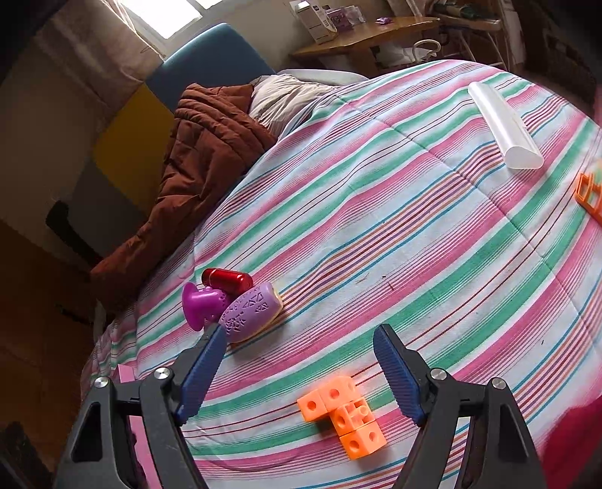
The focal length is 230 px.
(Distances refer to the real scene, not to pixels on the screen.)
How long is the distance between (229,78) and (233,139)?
51.6 cm

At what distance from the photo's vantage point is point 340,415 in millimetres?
124

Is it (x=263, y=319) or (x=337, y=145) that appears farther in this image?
(x=337, y=145)

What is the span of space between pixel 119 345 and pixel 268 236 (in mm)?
428

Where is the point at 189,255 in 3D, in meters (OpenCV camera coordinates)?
(-0.174, -0.012, 0.335)

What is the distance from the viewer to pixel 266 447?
151 millimetres

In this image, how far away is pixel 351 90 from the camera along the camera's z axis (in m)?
0.309

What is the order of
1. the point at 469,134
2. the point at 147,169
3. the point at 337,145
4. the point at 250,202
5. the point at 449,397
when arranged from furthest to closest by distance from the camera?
the point at 147,169
the point at 250,202
the point at 337,145
the point at 469,134
the point at 449,397

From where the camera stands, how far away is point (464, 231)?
151mm

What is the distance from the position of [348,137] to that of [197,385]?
0.306 meters

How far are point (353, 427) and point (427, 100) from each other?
379 mm

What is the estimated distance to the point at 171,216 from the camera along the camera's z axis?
0.330m

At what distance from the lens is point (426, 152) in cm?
19.9

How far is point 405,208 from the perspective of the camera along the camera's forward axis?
18.9 centimetres

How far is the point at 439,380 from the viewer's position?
0.213 feet

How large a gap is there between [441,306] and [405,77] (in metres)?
0.387

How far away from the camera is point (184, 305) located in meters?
0.221

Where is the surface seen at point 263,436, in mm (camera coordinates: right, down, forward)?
(-31, 150, 158)

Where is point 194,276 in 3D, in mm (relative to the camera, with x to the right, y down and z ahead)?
(-147, 19, 302)

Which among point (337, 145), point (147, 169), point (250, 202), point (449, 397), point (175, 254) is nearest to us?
point (449, 397)

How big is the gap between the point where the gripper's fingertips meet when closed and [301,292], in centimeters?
7.9

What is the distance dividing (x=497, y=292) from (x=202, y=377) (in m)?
0.186

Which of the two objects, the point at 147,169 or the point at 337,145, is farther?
the point at 147,169

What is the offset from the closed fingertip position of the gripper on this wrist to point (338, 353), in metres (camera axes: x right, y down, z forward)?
(0.029, 0.032, 0.037)

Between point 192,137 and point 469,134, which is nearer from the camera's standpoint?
point 469,134

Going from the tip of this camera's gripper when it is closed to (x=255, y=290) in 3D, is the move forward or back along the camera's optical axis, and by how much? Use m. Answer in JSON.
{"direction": "forward", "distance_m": 0.078}

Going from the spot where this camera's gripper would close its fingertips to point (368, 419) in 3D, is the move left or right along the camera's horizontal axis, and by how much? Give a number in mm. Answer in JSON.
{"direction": "right", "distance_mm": 43}
